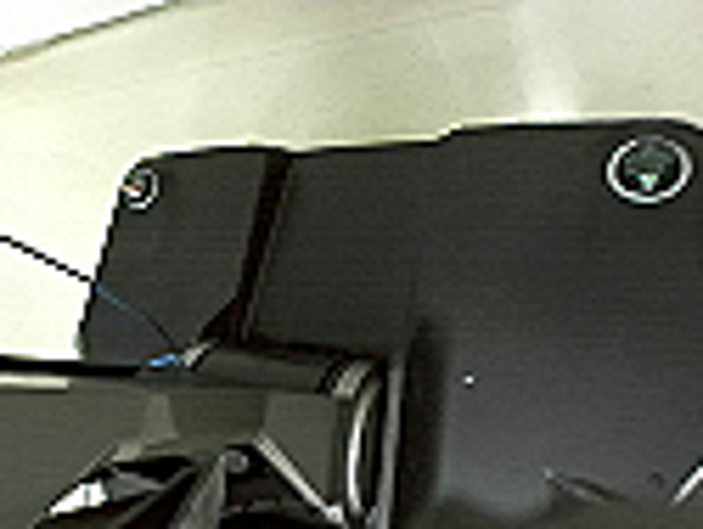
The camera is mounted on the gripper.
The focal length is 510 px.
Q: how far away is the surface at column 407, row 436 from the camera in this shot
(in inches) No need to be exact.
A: About 16 in.
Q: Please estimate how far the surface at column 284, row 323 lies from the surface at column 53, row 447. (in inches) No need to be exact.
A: About 14 in.
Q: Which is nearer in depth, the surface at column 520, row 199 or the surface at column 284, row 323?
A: The surface at column 520, row 199.
